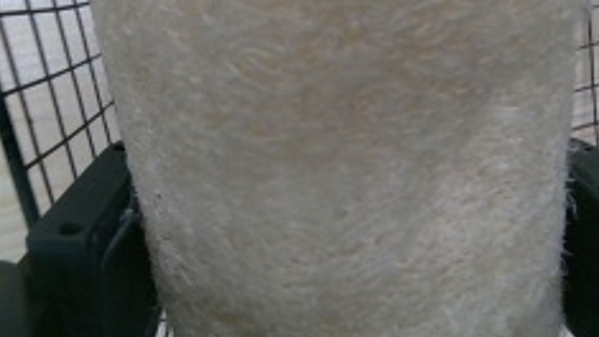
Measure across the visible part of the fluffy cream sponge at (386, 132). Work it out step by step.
Physical size: about 5.2 cm
Edges: (123, 132), (567, 132)
Size in pixels = 567 - 123 = 444 px
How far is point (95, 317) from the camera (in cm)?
6.9
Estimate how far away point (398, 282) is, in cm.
6.2
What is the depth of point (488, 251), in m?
0.063
